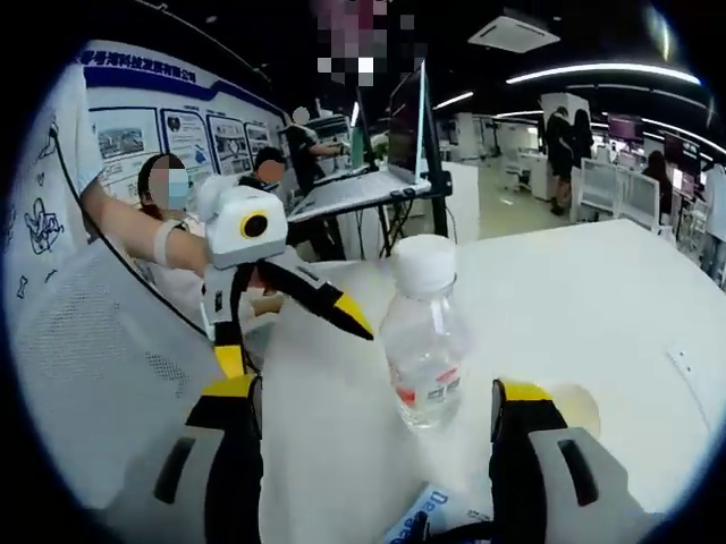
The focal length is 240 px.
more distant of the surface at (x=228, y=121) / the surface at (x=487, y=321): The surface at (x=228, y=121).
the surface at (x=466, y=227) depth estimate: 186 cm.
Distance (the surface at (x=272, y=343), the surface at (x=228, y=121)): 315 cm.
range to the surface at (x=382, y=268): 46 cm.
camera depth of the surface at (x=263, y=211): 18 cm.
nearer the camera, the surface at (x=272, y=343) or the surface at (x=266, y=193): The surface at (x=266, y=193).
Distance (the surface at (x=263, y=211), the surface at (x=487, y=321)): 29 cm.
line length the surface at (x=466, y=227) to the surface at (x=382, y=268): 164 cm.
